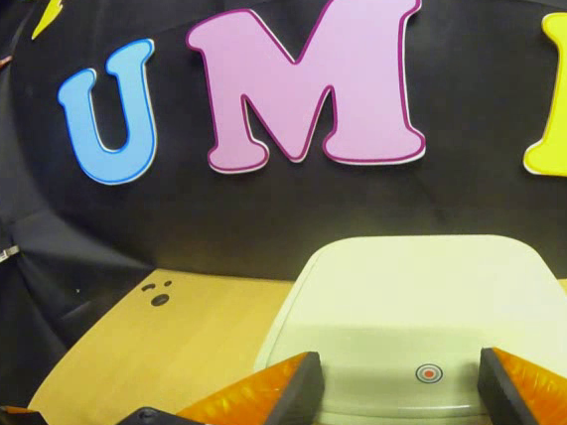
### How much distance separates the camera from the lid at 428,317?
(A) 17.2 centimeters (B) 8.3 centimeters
A

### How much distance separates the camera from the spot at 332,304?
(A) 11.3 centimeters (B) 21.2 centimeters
B

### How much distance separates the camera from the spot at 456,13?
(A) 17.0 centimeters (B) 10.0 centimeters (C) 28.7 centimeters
C

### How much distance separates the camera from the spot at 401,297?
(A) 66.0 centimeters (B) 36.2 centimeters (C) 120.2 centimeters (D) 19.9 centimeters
D

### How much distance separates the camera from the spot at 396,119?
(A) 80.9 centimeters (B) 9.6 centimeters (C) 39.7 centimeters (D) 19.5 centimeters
C

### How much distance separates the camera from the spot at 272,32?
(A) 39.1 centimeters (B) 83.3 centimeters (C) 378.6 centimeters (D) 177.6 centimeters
A

